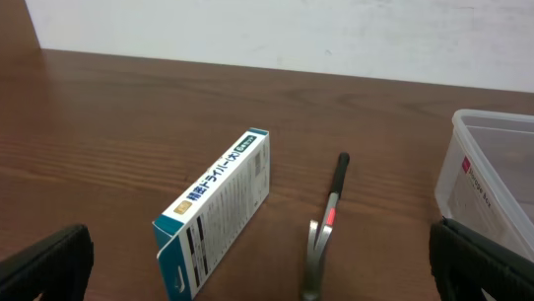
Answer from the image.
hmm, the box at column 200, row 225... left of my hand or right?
left
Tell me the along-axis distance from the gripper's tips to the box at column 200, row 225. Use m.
0.101
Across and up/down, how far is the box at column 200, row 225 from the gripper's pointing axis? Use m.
0.049 to the left, 0.092 down
